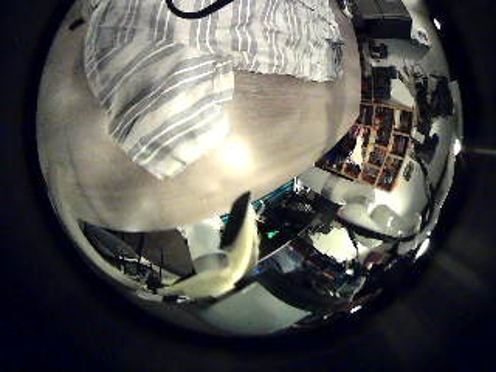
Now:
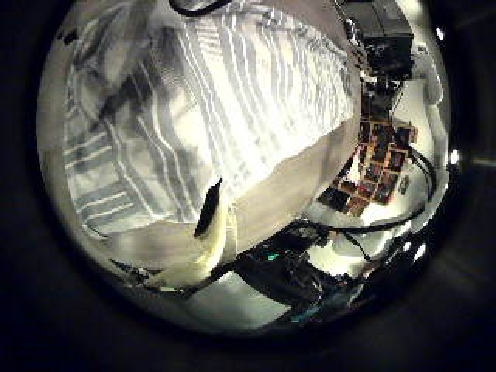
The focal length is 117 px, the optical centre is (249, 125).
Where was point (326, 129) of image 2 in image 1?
[315, 67]
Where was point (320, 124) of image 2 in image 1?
[306, 58]
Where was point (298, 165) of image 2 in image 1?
[287, 98]
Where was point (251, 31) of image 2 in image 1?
out of view
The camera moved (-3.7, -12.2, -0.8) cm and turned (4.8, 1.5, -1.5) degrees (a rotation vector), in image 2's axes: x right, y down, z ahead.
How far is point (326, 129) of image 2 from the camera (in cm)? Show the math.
Same point in image 1: (315, 67)
Lens distortion: too large to triangulate
Depth by eye ≈ 26.0 cm
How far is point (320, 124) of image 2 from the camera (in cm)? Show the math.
Same point in image 1: (306, 58)
Lens distortion: too large to triangulate
Depth by eye ≈ 24.0 cm
